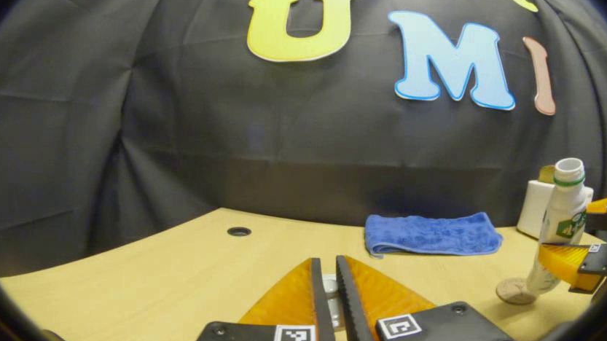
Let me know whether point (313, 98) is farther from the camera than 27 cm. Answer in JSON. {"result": true}
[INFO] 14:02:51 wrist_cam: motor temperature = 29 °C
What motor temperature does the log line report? The log line reports a motor temperature of 29 °C.
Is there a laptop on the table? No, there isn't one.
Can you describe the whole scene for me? A light wood-coloured table stands in front of a dark cloth backdrop decorated with large colourful letters. A folded blue towel lies towards the back of the table, and a white bottle is being held by a gripper on the right. Another gripper with orange and black fingers reaches in from the bottom of the view.
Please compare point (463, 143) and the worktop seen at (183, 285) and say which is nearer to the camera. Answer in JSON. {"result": "worktop seen at (183, 285)"}
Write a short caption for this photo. Robot grippers work at a pale wooden table in front of a dark curtain with bright letters.
